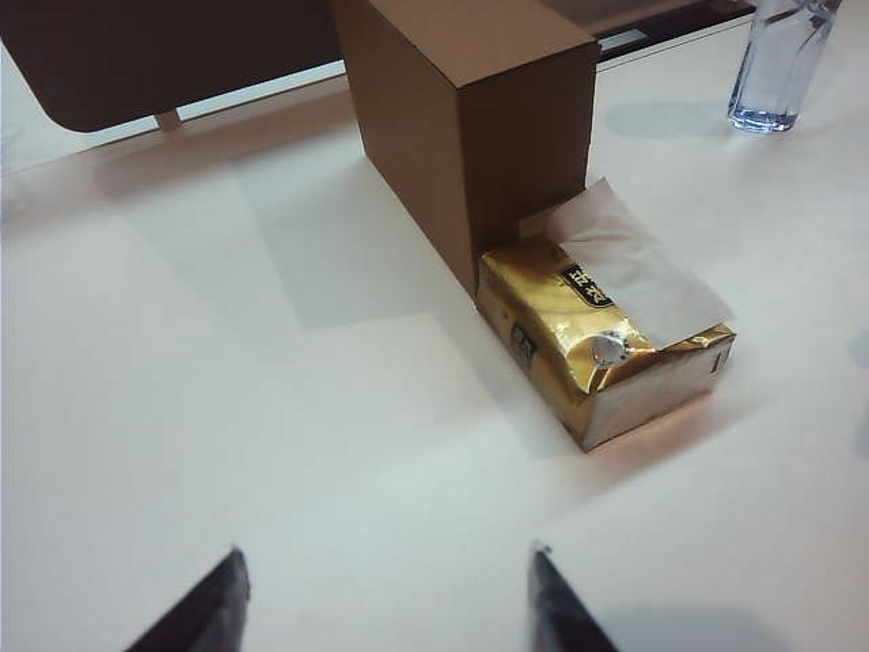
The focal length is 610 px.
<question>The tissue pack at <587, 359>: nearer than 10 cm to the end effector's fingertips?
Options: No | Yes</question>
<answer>No</answer>
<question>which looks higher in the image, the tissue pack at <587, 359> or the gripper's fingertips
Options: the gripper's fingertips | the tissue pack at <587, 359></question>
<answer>the tissue pack at <587, 359></answer>
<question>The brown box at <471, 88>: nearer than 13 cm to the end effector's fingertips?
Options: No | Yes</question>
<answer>No</answer>
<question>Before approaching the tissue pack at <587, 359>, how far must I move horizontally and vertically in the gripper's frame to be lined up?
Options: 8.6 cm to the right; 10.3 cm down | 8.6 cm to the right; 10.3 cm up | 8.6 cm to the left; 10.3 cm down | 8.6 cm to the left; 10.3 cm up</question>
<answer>8.6 cm to the right; 10.3 cm down</answer>
